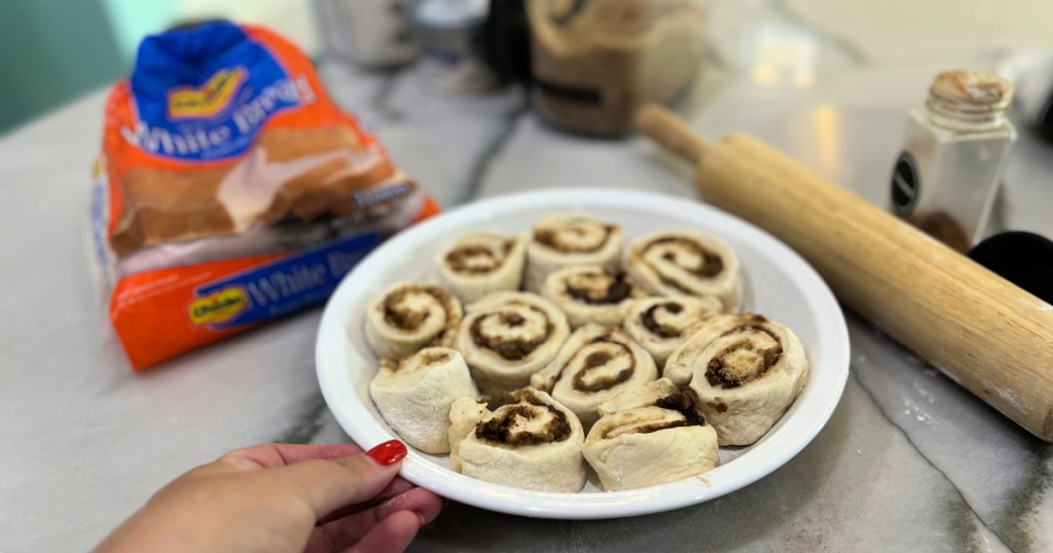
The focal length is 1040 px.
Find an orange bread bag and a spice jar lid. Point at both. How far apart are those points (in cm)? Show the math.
Orange bread bag: pixel (230, 189), depth ≈ 64.1 cm
Spice jar lid: pixel (973, 89), depth ≈ 57.7 cm
Gap across the image ≈ 43.3 cm
Depth gap = 64.1 − 57.7 = 6.4 cm
Distance = √(gap across the image² + depth gap²) = √(43.3² + 6.4²) = 43.8 cm
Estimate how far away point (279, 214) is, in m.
0.622
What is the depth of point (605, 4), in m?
0.752
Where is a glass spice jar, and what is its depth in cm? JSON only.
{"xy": [955, 157], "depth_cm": 59.9}
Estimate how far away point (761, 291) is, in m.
0.600
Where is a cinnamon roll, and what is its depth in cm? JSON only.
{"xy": [741, 374], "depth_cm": 50.9}
